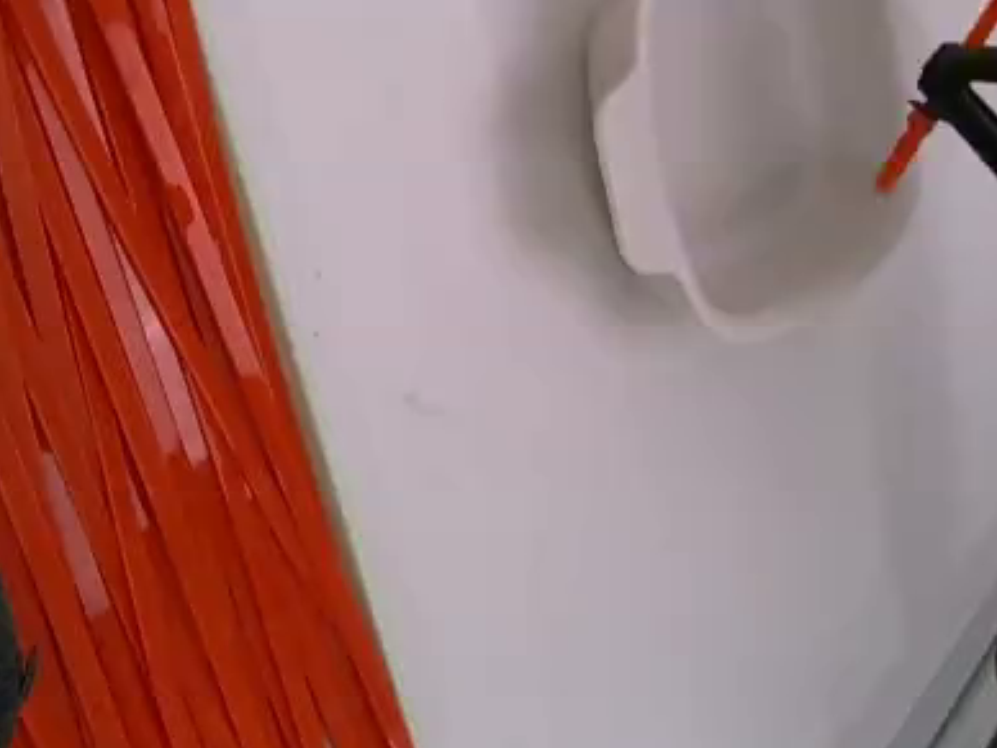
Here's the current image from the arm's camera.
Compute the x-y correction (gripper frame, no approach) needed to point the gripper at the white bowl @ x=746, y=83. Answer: Move 3.9 inches to the right and 1.9 inches down.
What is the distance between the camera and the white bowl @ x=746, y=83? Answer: 16.4 inches or so.
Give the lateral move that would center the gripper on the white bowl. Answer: Should be 3.9 inches to the right.
